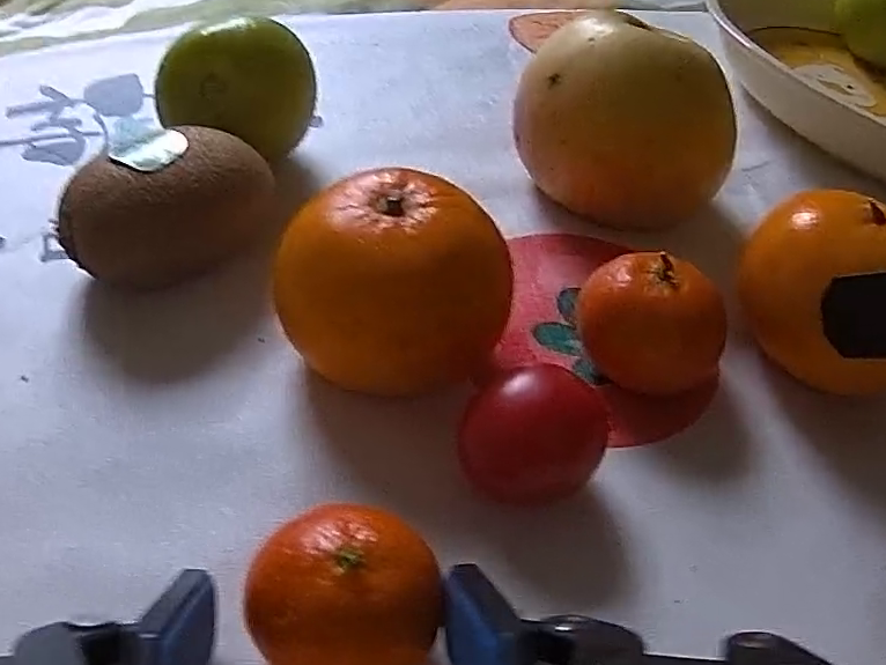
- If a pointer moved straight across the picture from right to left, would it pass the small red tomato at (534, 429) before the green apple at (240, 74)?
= yes
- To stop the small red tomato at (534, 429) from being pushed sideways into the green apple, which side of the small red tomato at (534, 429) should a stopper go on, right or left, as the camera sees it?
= left
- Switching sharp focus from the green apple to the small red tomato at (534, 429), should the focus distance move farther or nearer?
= nearer
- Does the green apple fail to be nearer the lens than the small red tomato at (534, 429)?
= yes
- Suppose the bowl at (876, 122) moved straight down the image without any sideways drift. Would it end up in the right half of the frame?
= yes
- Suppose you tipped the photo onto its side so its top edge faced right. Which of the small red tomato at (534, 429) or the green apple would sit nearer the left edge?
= the small red tomato
